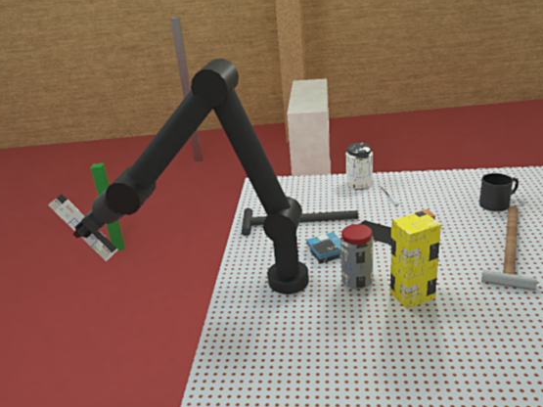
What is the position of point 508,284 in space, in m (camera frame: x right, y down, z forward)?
(0.513, 0.175, 1.165)

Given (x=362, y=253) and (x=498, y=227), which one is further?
(x=498, y=227)

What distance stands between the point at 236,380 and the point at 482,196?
0.852 metres

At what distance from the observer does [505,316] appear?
3.596 ft

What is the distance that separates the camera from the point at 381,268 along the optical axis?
4.174 feet

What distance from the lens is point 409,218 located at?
3.609 ft

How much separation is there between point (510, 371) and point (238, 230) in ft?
2.502

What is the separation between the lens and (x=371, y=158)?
1.586 metres

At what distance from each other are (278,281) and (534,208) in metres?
0.748

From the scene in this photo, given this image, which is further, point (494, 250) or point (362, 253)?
point (494, 250)

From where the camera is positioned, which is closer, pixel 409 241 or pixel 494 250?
pixel 409 241

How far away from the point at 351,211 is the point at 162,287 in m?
1.639

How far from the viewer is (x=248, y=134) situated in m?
1.070

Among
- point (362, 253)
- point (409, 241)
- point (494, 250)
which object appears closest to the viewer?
point (409, 241)

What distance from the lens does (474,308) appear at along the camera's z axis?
44.27 inches

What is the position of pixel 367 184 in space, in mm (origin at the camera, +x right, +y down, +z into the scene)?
(287, -57, 1612)

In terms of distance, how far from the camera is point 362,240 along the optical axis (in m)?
1.146

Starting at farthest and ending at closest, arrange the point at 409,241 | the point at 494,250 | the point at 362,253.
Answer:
1. the point at 494,250
2. the point at 362,253
3. the point at 409,241

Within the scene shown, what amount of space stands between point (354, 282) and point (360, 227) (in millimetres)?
123

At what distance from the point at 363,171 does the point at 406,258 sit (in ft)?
1.779

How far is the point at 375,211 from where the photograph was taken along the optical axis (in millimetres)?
1502

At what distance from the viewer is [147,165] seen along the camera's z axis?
1.051 meters

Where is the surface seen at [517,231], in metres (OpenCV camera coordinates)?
(0.607, 0.069, 1.329)
